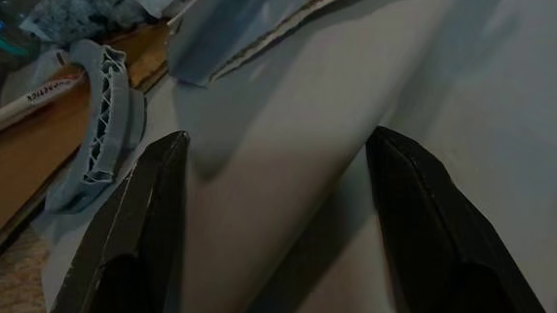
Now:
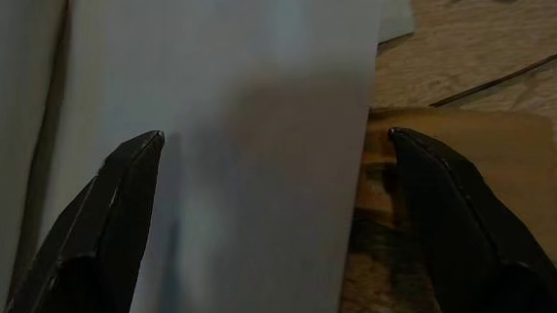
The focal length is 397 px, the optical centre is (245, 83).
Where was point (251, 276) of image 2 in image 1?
out of view
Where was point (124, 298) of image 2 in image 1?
on the gripper
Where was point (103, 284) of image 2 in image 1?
on the gripper
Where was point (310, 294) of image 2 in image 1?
out of view
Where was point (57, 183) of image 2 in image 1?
out of view
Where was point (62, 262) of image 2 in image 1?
on the gripper
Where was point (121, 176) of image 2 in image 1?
on the gripper
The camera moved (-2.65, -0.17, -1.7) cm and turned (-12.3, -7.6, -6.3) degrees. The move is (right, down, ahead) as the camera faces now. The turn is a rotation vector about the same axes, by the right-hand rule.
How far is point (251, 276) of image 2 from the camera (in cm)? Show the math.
Same point in image 1: out of view, so can't triangulate
Depth by eye: about 10.5 cm
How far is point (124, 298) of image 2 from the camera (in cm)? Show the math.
Same point in image 1: it moves with the camera, so can't triangulate
Depth by eye: about 7.8 cm
